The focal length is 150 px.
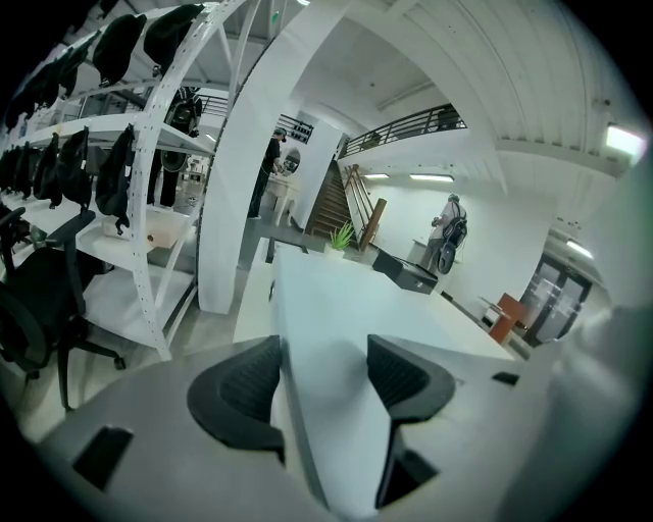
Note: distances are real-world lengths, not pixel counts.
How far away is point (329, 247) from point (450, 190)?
13.408 ft

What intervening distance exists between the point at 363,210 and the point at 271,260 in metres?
4.105

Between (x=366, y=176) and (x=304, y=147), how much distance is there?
2.548 meters

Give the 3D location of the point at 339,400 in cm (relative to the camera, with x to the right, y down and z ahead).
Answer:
(0.7, 7.7, 6.7)

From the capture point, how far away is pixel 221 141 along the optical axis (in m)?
0.564

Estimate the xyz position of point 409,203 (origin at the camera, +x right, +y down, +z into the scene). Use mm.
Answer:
(2304, -1565, 3775)

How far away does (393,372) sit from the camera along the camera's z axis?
65mm

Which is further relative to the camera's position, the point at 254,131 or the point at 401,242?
the point at 401,242

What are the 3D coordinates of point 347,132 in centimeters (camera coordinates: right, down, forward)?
(87.7, -519.8, 512.1)

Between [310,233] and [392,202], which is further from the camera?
[392,202]

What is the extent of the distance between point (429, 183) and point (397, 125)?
5.783ft

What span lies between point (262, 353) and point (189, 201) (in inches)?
141.48

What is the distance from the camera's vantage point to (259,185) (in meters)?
2.415

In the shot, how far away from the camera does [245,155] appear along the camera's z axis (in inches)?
26.31

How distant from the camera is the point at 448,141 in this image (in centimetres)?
192.8

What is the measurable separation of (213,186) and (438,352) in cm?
97.3

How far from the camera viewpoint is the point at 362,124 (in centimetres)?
456.8

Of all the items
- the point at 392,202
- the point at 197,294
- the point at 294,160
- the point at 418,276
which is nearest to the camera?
the point at 418,276

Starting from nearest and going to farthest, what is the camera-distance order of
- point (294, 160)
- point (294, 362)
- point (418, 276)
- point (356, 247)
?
point (294, 362), point (418, 276), point (294, 160), point (356, 247)

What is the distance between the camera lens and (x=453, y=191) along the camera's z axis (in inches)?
109.15

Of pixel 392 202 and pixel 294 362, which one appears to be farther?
pixel 392 202

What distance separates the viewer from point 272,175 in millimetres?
2566

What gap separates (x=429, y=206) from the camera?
10.784ft
